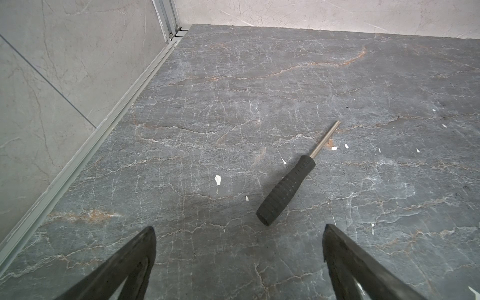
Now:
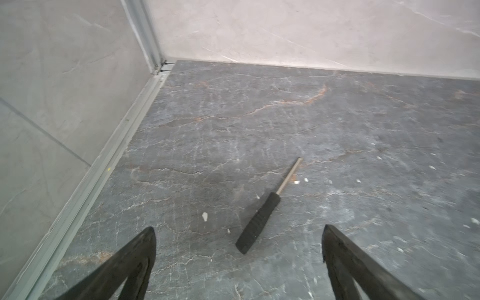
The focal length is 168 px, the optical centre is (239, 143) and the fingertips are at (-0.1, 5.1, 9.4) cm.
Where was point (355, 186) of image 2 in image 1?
[414, 156]
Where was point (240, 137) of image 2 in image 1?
[262, 98]
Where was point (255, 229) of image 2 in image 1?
[281, 199]
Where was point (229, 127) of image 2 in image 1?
[249, 87]
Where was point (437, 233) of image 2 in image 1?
out of view
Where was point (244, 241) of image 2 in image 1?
[266, 212]
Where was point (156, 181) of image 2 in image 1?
[162, 139]
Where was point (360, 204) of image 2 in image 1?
[423, 179]
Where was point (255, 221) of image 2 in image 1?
[281, 190]
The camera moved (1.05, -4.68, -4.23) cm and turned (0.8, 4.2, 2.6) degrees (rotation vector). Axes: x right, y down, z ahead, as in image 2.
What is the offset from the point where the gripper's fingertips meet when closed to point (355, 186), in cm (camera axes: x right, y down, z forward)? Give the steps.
Match in image 1: (414, 156)
Lens distortion: small
Corrected for the turn = (414, 156) rotated by (-0.8, -4.2, -2.6) degrees = (391, 150)
Parallax in x = 391 - 355 = 36 px
Pixels from centre = 391 - 239 = 152 px
Depth = (focal length · move right - pixels from centre · move ahead) / parallax = (168 · 1.05 - 152 · (-4.23)) / 36 = (176.4 - (-642.96)) / 36 = 819.36 / 36 = 22.8 cm
Right of the camera ≈ 15.7 cm
Down from the camera ≈ 5.4 cm
From the fingertips = (right, down, depth) - fingertips = (15.7, 5.4, 22.8) - (-0.1, 5.1, 9.4) = (15.8, 0.3, 13.4) cm
Between the fingers? no
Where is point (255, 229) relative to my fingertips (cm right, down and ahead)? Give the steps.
Match in image 1: (281, 199)
Lens distortion: small
Corrected for the turn = (281, 199) rotated by (-0.8, -4.2, -2.6) degrees = (271, 199)
Parallax in y = 199 - 229 = -30 px
Pixels from centre = 199 - 143 = 56 px
Depth = (focal length · move down - pixels from centre · move ahead) / parallax = (168 · (-4.68) - 56 · (-4.23)) / (-30) = (-786.24 - (-236.88)) / (-30) = -549.36 / (-30) = 18.3 cm
Right of the camera ≈ 1.7 cm
Down from the camera ≈ 8.8 cm
From the fingertips = (right, down, depth) - fingertips = (1.7, 8.8, 18.3) - (-0.1, 5.1, 9.4) = (1.8, 3.7, 8.9) cm
Between the fingers? no
